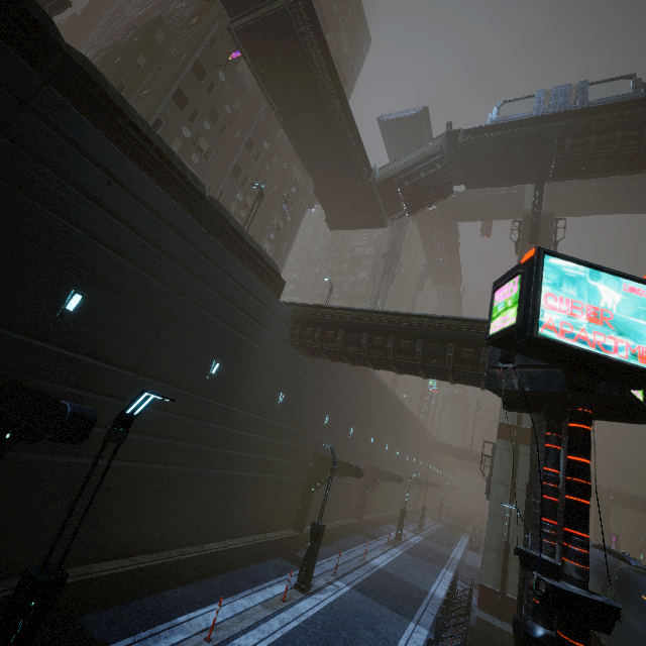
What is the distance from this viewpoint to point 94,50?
127 ft

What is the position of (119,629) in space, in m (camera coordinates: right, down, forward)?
(-5.12, 7.71, 8.13)

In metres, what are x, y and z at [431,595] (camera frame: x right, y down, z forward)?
(5.85, 14.67, 17.42)

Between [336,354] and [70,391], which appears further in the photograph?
[336,354]

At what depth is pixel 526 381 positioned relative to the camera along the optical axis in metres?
7.12

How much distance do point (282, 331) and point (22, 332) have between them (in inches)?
428

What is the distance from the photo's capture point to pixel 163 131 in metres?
21.0

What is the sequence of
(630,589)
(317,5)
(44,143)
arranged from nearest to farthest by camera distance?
1. (44,143)
2. (630,589)
3. (317,5)

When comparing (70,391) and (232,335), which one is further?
(232,335)

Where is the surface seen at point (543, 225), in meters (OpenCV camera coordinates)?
(17.27, -7.63, 25.30)

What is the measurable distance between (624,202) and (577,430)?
4859 cm

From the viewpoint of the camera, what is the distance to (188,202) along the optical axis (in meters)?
12.5

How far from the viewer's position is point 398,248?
4334cm

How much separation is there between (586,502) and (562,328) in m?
2.29

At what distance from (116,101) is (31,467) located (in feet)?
36.2

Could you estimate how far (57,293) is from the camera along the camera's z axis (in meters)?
9.02

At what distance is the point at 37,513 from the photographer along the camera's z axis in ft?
30.0

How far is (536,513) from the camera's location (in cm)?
1090

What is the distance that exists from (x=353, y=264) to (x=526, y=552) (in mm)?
68497

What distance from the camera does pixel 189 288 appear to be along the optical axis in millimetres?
12445

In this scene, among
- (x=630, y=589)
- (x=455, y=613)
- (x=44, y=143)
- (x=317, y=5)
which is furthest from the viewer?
(x=317, y=5)

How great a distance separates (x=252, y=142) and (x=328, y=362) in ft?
66.5

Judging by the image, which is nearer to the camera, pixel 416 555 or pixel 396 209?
pixel 416 555
